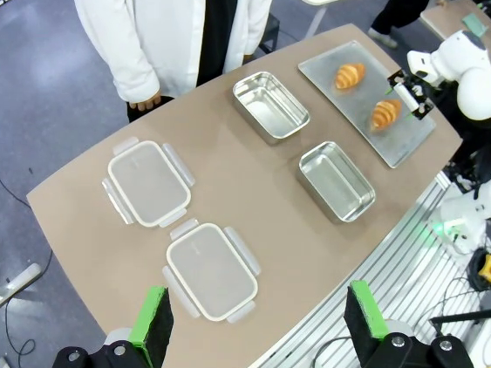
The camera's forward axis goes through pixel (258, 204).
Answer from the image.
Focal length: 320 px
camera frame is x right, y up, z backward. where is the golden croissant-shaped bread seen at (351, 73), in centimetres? 27.3, 38.8, -85.8
